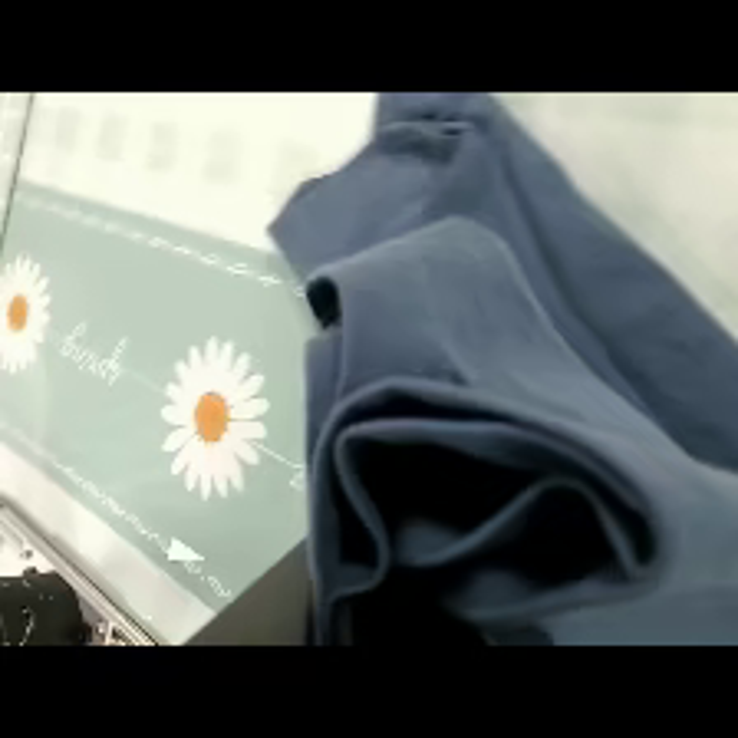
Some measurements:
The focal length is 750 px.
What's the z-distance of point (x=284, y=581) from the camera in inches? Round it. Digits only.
6

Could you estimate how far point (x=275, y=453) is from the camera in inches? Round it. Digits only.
21

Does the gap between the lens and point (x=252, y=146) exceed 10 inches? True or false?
True

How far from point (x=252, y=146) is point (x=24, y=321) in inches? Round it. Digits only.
14

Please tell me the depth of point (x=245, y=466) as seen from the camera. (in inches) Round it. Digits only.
22

